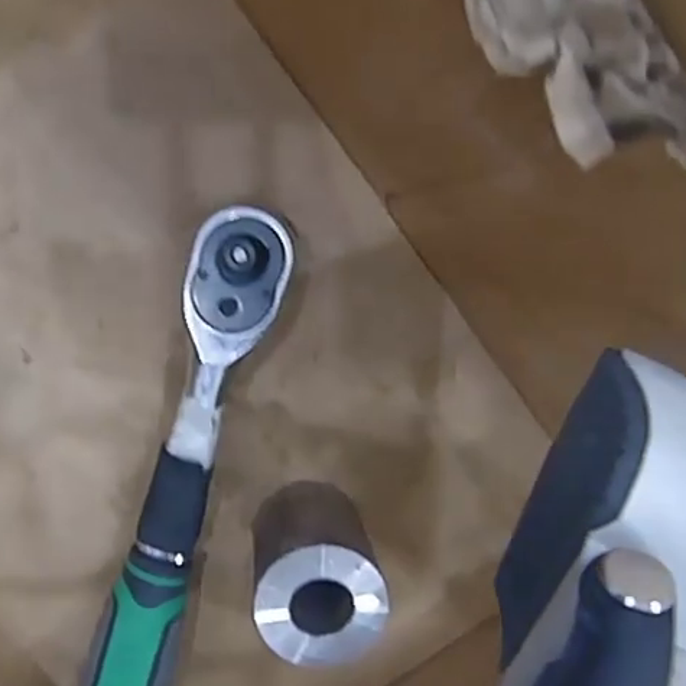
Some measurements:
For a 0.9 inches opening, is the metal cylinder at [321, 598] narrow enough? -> No.
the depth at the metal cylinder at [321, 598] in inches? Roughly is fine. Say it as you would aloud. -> Eight inches.
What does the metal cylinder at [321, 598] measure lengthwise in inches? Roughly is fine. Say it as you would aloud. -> Two inches.
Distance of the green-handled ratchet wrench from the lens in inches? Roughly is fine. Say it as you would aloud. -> Eight inches.
